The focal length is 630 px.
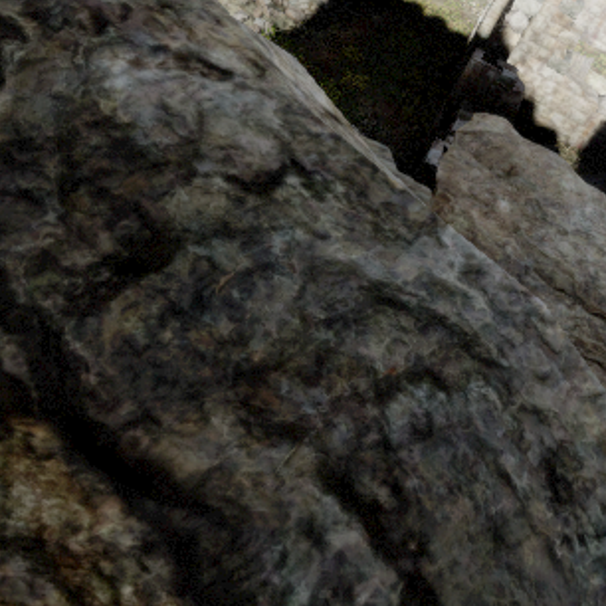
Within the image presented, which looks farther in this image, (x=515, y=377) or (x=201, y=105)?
(x=201, y=105)

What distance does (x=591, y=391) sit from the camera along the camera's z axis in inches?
55.4

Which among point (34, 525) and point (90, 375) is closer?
point (34, 525)

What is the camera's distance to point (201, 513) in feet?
3.60

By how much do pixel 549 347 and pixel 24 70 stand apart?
1353 mm

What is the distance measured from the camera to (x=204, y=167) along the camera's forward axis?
1.44 metres

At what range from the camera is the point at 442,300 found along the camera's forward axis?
4.61 feet

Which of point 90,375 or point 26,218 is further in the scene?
point 26,218

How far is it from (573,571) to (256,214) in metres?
0.93

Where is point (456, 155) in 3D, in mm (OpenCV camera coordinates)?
(1317, -1268, 5192)

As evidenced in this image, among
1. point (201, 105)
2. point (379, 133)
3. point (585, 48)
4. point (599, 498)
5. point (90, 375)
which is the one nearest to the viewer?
point (90, 375)

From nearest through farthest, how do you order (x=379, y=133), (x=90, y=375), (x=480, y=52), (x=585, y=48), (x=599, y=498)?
(x=90, y=375)
(x=599, y=498)
(x=480, y=52)
(x=379, y=133)
(x=585, y=48)

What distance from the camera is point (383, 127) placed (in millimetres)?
19904

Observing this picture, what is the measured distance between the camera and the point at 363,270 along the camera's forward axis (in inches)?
55.5

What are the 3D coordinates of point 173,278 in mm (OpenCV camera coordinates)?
(-254, -60, 1324)

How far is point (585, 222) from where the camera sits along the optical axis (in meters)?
4.96

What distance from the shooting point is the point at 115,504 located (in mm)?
1075

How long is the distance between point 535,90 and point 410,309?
22160mm

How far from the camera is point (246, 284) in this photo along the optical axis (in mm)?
1339

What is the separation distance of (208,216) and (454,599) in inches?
33.3

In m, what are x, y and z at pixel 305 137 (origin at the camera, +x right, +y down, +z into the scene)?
(0.01, -0.42, 1.56)

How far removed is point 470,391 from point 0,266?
3.10ft

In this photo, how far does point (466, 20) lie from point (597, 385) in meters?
28.2
